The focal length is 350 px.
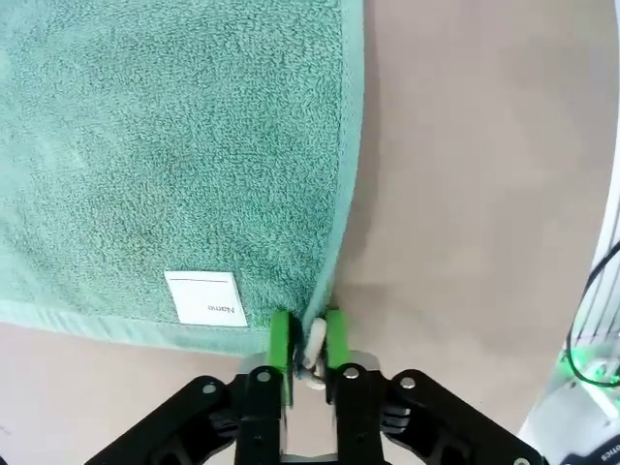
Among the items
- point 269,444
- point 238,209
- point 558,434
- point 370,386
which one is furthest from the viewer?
point 558,434

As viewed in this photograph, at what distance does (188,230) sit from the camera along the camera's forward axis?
142 mm

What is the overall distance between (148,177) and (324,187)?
0.07 m

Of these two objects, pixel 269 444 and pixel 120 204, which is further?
pixel 120 204

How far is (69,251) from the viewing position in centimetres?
14.9

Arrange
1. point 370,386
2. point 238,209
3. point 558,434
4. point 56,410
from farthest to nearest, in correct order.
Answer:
1. point 558,434
2. point 56,410
3. point 238,209
4. point 370,386

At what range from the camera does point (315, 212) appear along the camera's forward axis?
0.452 ft

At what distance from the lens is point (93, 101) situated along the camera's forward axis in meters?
0.12

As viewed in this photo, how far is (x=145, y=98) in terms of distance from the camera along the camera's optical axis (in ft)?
0.40

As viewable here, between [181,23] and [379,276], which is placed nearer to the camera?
[181,23]

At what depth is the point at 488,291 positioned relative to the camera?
14.9 centimetres

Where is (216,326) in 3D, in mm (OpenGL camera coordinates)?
(-44, -42, -160)

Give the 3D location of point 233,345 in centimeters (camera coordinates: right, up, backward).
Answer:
(-3.6, -5.2, -16.4)

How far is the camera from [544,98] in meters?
0.12

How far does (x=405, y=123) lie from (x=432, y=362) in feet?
0.38

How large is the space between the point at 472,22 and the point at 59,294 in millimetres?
237

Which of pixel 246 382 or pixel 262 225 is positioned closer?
pixel 246 382

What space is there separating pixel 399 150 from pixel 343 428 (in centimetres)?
9.8

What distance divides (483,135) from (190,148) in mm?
116

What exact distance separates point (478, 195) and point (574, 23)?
96mm

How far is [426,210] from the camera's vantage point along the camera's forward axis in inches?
5.35

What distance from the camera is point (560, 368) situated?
0.33 meters

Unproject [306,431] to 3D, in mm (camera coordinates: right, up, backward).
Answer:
(-1, -114, -188)
